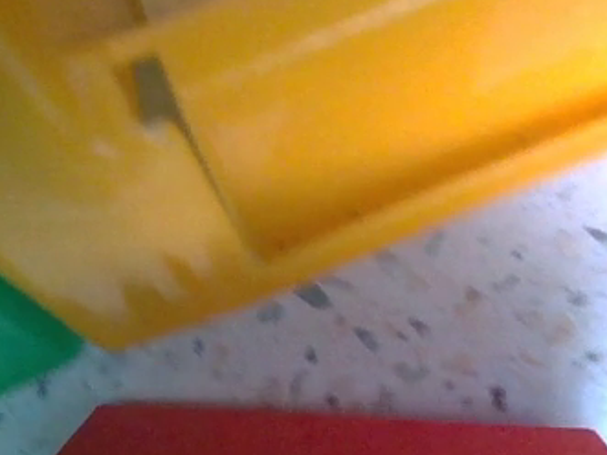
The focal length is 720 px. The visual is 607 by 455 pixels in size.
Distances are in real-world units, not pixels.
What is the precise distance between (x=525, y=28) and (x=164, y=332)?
5.8 centimetres

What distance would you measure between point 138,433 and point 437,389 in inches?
1.56

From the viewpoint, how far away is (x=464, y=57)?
8.8 centimetres

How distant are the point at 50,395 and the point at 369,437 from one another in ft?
0.140

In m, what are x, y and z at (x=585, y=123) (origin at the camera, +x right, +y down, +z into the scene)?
(0.036, -0.013, 0.091)

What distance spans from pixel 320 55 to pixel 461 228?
28 mm

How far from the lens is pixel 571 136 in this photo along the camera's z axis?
9.1 centimetres

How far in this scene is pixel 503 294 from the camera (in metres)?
0.094

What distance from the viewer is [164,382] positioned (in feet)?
0.307

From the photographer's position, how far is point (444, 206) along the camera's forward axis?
0.299 ft

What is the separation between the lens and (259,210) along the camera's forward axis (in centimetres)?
8.7

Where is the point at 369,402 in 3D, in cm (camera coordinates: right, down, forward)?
(0.9, 2.4, 9.5)

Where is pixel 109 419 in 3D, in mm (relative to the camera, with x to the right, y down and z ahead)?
(-24, 23, 86)

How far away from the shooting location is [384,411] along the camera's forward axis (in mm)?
95

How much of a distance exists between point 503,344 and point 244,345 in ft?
0.113

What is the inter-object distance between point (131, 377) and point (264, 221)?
0.091ft

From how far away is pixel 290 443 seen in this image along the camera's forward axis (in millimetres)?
78

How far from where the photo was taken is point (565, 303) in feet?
0.308
